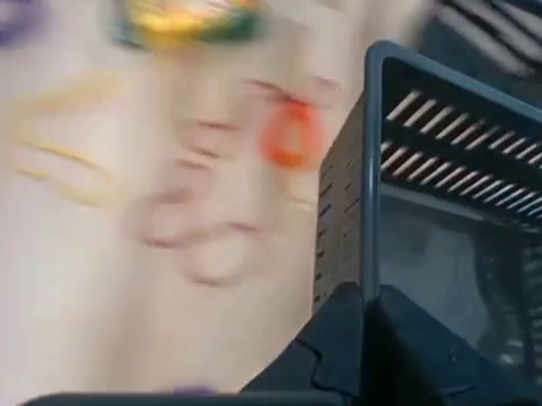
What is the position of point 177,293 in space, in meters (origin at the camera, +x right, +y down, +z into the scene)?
(-0.064, 0.064, 0.329)

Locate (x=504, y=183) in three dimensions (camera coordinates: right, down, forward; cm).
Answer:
(10.8, -0.9, 20.0)

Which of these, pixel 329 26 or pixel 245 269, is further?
pixel 329 26

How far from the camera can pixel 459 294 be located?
19.6 centimetres

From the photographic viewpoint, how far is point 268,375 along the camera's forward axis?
0.063 metres

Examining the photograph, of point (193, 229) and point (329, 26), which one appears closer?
point (193, 229)

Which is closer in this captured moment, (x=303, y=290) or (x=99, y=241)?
(x=99, y=241)

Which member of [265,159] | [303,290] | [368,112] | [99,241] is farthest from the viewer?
[265,159]

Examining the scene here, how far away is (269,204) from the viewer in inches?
14.39

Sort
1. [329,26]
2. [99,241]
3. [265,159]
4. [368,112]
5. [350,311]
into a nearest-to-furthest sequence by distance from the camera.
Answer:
[350,311]
[368,112]
[99,241]
[265,159]
[329,26]

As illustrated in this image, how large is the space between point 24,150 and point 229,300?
0.172 meters

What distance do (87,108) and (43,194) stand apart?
0.230 feet

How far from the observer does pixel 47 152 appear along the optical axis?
335mm

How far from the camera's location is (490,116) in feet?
0.539

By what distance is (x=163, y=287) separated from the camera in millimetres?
327

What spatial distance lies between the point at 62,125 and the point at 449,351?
0.333m

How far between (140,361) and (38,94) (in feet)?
0.652

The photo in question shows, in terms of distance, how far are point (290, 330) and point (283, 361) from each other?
28.4 cm

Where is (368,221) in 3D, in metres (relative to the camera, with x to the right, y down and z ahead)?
(0.025, 0.005, 0.113)

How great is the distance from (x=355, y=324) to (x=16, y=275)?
0.288 meters

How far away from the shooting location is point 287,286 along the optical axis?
35.1 cm

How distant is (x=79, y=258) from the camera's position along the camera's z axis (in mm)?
320

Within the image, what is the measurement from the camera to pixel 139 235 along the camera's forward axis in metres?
0.334
